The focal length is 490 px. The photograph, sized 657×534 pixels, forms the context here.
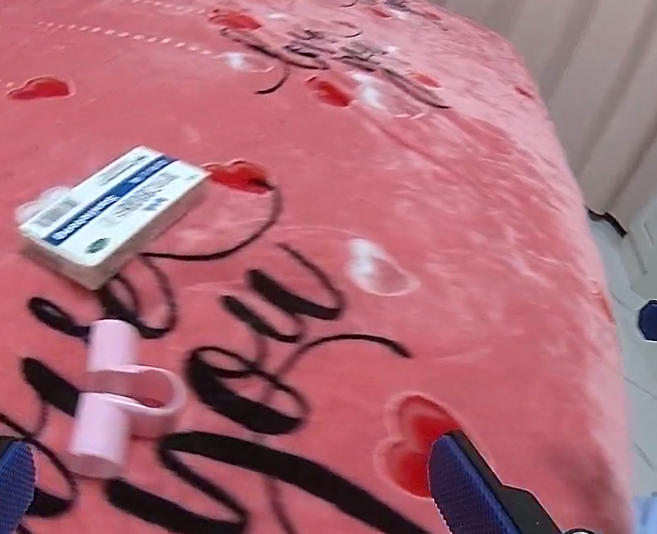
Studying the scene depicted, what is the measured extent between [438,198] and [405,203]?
0.045 m

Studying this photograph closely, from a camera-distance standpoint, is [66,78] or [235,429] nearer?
[235,429]

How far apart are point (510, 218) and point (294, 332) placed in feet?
0.921

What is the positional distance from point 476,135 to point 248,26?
34.3 centimetres

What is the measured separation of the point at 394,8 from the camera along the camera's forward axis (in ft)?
3.468

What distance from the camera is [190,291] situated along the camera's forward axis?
255 mm

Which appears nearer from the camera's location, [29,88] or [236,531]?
[236,531]

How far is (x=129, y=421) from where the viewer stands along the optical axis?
17.7cm

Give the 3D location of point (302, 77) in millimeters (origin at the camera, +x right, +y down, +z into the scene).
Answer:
(-23, -214, 528)

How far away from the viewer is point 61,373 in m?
0.193

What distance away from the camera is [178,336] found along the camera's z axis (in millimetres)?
232

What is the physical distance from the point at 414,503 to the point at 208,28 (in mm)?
604

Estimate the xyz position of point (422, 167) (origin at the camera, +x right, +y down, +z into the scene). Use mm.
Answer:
(90, -92, 450)

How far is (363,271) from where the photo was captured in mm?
310

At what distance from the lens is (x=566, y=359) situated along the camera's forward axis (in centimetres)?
32.4

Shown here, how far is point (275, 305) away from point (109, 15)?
20.90 inches

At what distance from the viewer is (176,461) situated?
187mm

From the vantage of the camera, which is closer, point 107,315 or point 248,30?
point 107,315

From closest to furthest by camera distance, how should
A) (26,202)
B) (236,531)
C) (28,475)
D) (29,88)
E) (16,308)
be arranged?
(28,475), (236,531), (16,308), (26,202), (29,88)

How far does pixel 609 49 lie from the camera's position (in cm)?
153.6

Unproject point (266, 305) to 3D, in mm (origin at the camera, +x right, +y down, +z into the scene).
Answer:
(-34, 21, 266)

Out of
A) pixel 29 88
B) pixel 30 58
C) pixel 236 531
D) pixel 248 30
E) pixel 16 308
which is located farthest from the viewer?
pixel 248 30

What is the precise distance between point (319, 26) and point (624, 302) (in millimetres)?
1460
